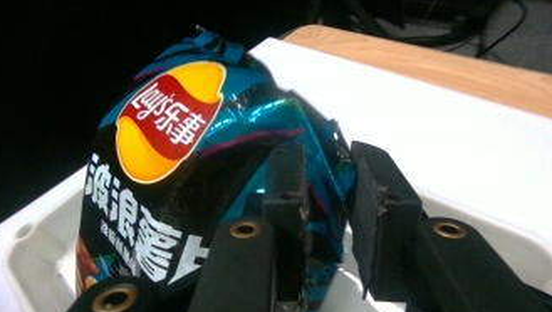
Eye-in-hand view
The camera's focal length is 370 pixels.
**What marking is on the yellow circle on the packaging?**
It has a red banner with white lettering that reads Lay's, followed by Chinese characters.

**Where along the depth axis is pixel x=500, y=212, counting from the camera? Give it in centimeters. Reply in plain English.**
In camera coordinates, pixel x=500, y=212 has a depth of 23.0 cm.

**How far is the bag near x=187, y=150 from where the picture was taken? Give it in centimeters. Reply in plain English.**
The distance between the camera and the bag near x=187, y=150 comes out to 12.0 cm.

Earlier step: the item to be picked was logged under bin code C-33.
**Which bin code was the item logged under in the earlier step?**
Bin code C-33

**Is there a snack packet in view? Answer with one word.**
Yes

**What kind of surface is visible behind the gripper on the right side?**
A white tabletop with a wood-coloured edge

